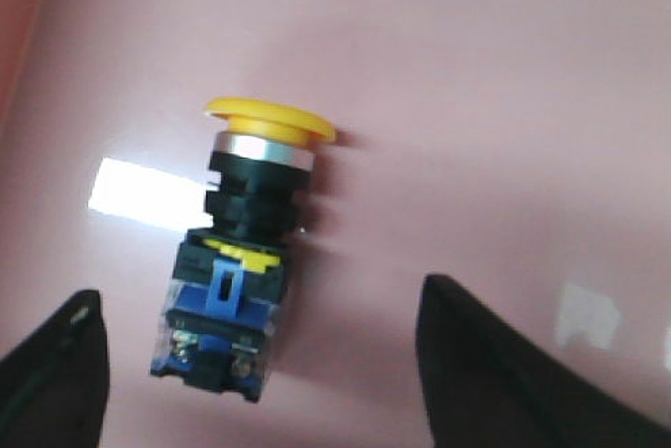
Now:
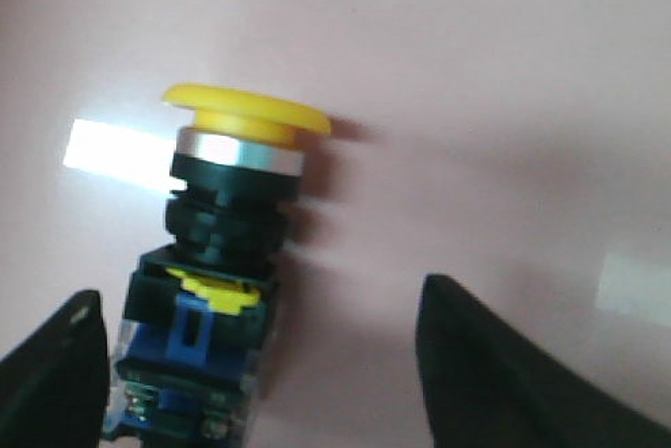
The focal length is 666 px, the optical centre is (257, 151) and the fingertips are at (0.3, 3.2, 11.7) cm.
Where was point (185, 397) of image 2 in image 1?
[219, 340]
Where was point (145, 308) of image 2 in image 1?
[190, 270]
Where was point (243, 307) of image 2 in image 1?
[267, 267]
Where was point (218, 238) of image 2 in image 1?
[247, 216]
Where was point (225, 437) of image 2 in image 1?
[249, 376]
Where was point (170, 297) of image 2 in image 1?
[209, 261]
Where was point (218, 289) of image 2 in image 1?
[249, 252]
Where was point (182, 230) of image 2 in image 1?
[218, 211]
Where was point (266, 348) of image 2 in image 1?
[284, 304]
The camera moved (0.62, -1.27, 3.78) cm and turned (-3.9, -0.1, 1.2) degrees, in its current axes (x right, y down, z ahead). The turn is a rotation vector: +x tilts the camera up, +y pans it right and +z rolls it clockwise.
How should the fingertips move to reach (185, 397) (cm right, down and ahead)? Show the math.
Match in image 1: (219, 340)
Lens distortion: small
Corrected for the turn = (219, 340) rotated by (3.9, 0.1, -1.2) degrees = (224, 293)
Shift in y = 293 - 397 = -104 px
Pixels from centre = 293 - 151 = 142 px
Depth = (focal length · move down - pixels from centre · move ahead) / shift = (666 · (-1.27) - 142 · 3.78) / (-104) = (-845.82 - 536.76) / (-104) = -1382.58 / (-104) = 13.3 cm
Right of the camera = (x - centre x) · depth / focal length = (185 - 257) · 13.3 / 666 = -1.4 cm
Down from the camera = (y - centre y) · depth / focal length = (397 - 151) · 13.3 / 666 = 4.9 cm
Offset = (right, down, depth) - fingertips = (-1.4, 4.9, 13.3) - (0.3, 3.2, 11.7) = (-1.7, 1.7, 1.6) cm
Would the fingertips close on that exact spot? no
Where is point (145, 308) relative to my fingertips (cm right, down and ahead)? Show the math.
Match in image 1: (190, 270)
Lens distortion: small
Corrected for the turn = (190, 270) rotated by (3.9, 0.1, -1.2) degrees = (194, 225)
Shift in y = 225 - 308 = -83 px
Pixels from centre = 225 - 151 = 74 px
Depth = (focal length · move down - pixels from centre · move ahead) / shift = (666 · (-1.27) - 74 · 3.78) / (-83) = (-845.82 - 279.72) / (-83) = -1125.54 / (-83) = 13.6 cm
Right of the camera = (x - centre x) · depth / focal length = (145 - 257) · 13.6 / 666 = -2.3 cm
Down from the camera = (y - centre y) · depth / focal length = (308 - 151) · 13.6 / 666 = 3.2 cm
Offset = (right, down, depth) - fingertips = (-2.3, 3.2, 13.6) - (0.3, 3.2, 11.7) = (-2.6, 0.0, 1.9) cm
Would the fingertips close on that exact spot? no
